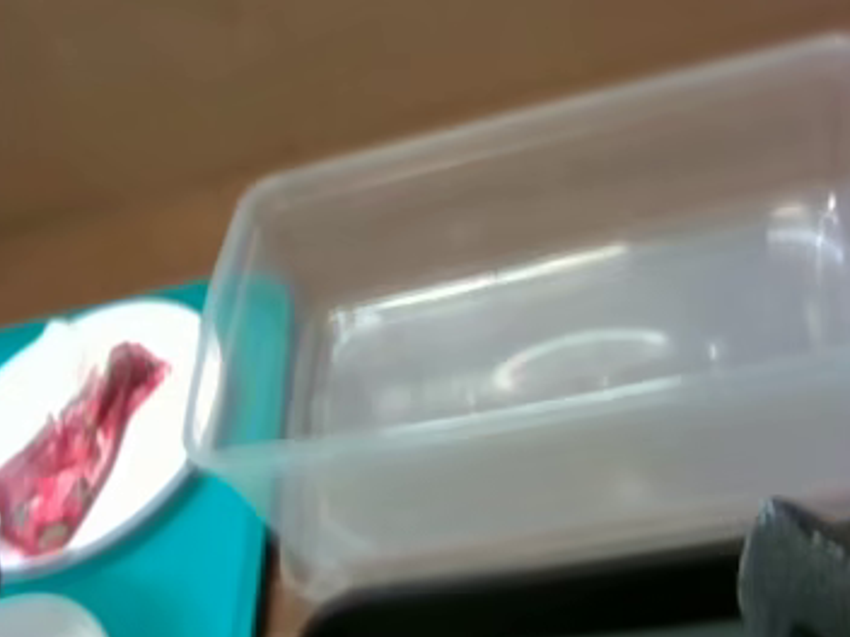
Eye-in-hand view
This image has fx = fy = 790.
[request] Work out how far left or right the teal tray @ <170, 585> is from the claw. Use mm. Tell me briefly.
[reply] Around 95 millimetres left.
[request] Which way in the onboard image, up or down, gets the tool pointing at the teal tray @ <170, 585>? Tell me briefly.
[reply] Down from the camera's view.
